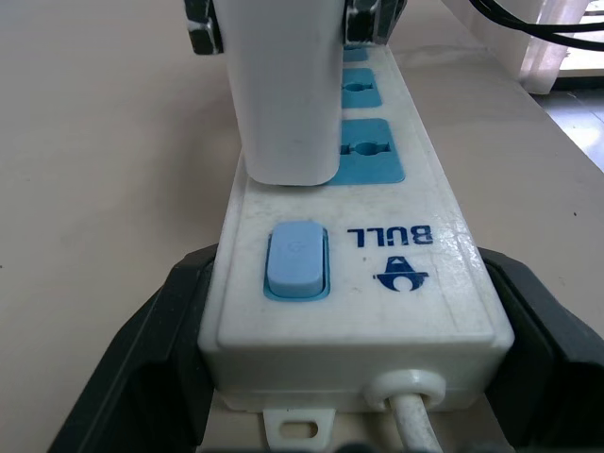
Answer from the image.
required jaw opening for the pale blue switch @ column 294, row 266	1.1 centimeters
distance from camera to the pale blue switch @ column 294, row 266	7.2 centimeters
